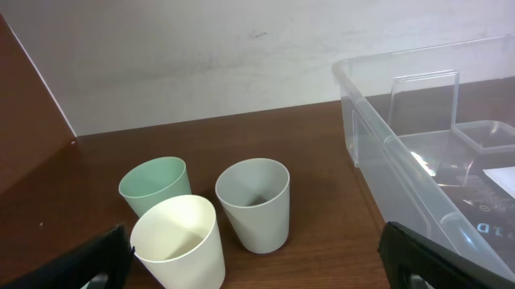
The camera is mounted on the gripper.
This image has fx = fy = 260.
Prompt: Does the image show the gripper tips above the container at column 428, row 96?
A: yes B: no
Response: B

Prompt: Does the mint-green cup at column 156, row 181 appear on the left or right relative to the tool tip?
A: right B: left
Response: B

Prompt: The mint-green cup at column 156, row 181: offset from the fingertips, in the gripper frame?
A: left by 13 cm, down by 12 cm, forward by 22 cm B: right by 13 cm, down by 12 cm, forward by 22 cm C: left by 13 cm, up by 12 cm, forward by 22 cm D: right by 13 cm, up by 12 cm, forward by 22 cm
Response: A

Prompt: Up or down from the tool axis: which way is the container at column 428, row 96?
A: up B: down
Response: B

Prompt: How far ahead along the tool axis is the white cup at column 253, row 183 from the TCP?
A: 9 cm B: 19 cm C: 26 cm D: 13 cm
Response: B

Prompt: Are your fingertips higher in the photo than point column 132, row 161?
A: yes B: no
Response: B

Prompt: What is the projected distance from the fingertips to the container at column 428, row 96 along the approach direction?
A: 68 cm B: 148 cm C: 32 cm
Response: C

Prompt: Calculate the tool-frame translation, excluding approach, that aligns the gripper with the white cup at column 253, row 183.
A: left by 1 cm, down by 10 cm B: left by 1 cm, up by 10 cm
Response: A

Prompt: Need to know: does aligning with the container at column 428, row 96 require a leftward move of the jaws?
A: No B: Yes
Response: A

